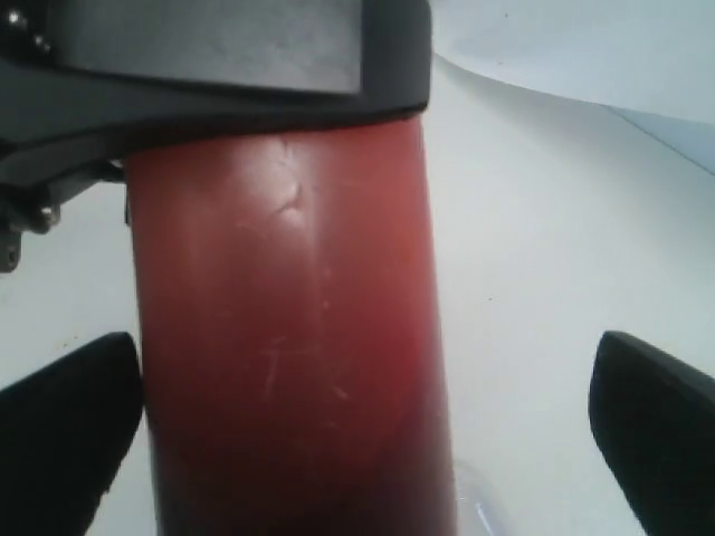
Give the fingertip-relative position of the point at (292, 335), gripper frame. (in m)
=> Left by 0.012 m; up by 0.030 m; back by 0.024 m.
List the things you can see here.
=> Red object, black mechanical part, gripper fingertips, pale surface
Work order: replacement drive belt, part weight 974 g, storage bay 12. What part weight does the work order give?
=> The work order gives a part weight of 974 g.
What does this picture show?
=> A close-up of a shiny, dark red object with a black mechanical part across its top, against a pale surface, with dark gripper fingertips at the left and right edges.
